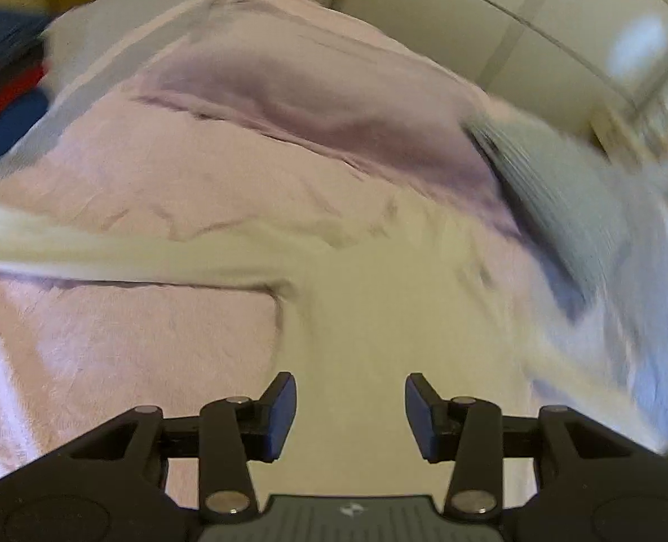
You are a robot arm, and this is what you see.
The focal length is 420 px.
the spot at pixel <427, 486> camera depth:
16.0 inches.
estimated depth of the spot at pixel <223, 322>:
18.1 inches.
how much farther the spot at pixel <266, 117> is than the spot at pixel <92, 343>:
12.7 inches.
